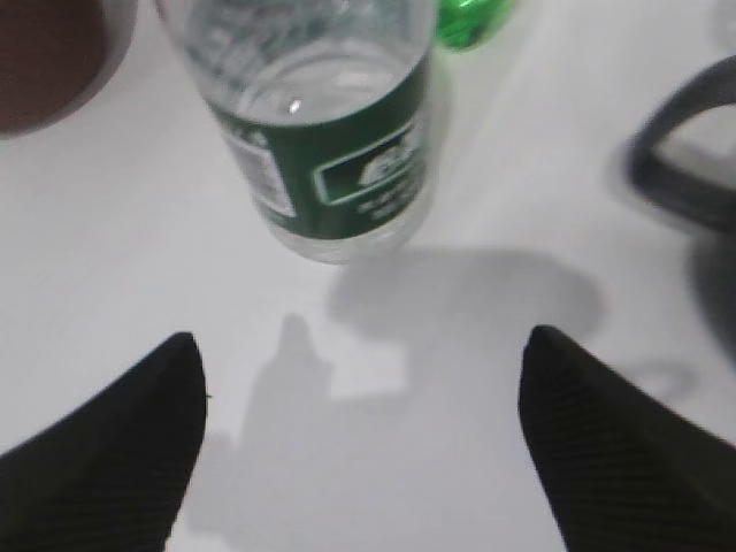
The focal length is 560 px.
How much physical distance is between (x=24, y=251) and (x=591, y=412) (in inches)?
6.48

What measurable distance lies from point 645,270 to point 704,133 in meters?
0.05

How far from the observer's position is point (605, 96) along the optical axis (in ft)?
0.57

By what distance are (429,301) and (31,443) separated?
0.310ft

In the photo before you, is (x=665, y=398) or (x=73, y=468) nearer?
(x=73, y=468)

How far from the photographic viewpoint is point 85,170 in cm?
18.4

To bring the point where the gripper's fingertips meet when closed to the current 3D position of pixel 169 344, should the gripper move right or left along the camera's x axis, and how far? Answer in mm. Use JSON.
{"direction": "left", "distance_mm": 38}

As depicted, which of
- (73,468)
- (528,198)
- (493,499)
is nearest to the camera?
(73,468)

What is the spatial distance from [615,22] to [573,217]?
8.1 centimetres

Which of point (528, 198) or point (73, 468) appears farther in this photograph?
point (528, 198)

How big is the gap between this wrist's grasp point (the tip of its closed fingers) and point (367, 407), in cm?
2.1

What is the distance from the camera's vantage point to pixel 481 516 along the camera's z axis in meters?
0.12

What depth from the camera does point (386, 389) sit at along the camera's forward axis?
0.457 ft

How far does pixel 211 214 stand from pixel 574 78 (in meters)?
0.12

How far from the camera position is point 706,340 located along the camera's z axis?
5.35 inches

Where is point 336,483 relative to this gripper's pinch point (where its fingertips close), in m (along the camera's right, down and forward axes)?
(-0.007, 0.027, 0.010)

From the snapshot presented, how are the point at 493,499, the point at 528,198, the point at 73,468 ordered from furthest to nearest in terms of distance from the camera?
the point at 528,198 → the point at 493,499 → the point at 73,468

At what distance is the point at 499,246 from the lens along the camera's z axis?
154 millimetres

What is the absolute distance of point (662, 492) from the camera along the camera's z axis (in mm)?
69

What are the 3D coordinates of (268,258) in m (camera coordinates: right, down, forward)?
(-0.029, 0.001, 0.161)

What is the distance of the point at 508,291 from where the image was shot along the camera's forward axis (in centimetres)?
14.7

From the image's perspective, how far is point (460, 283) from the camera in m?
0.15

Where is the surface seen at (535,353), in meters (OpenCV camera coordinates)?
(0.032, 0.019, 0.111)

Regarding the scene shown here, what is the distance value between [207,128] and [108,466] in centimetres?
12.9

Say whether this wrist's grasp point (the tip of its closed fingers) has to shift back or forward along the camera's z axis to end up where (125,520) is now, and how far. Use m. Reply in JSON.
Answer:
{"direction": "back", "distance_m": 0.036}

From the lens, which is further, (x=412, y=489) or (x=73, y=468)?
(x=412, y=489)

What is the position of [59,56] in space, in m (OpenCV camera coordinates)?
(-0.101, -0.065, 0.185)
